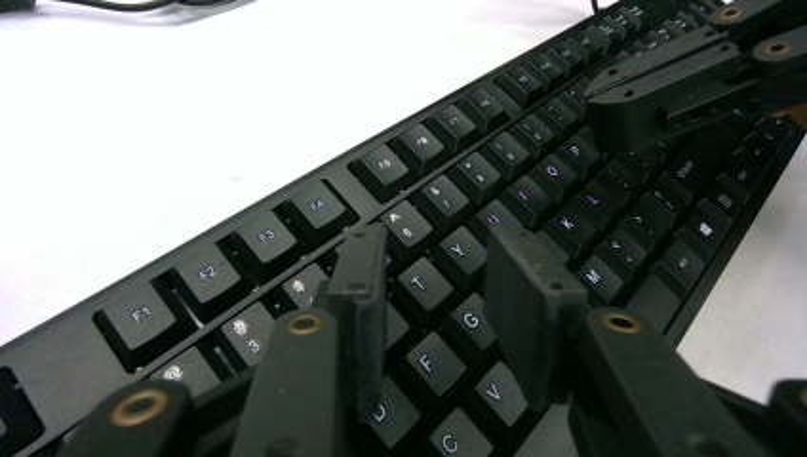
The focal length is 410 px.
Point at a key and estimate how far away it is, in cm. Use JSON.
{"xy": [141, 328], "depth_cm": 10.3}
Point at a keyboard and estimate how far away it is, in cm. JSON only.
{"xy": [492, 160], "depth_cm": 16.0}
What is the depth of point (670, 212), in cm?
16.7
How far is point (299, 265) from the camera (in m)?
0.124
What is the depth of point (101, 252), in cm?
13.2
